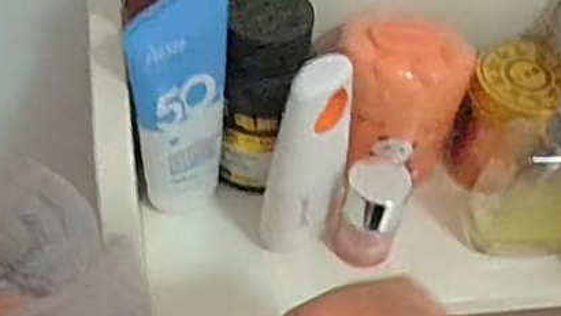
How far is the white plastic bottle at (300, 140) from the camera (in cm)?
36.2
